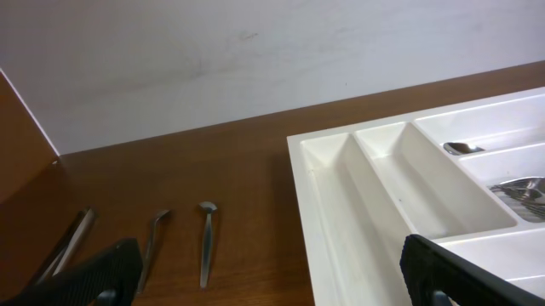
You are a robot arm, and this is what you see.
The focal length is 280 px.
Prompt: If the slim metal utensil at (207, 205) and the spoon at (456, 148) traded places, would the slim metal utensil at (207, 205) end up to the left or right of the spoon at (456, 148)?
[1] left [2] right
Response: 2

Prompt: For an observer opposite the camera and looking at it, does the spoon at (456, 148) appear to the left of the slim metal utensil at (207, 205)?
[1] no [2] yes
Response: 2

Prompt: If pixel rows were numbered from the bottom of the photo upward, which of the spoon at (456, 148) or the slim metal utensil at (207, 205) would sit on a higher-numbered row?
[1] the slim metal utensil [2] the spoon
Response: 2

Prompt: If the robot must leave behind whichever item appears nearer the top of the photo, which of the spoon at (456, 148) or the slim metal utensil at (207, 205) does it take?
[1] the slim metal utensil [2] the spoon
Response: 1

